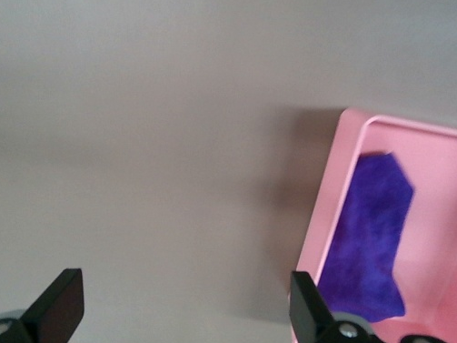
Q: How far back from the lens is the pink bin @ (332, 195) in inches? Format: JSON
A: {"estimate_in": 16.0}
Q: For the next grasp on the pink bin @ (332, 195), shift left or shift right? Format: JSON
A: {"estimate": "right"}
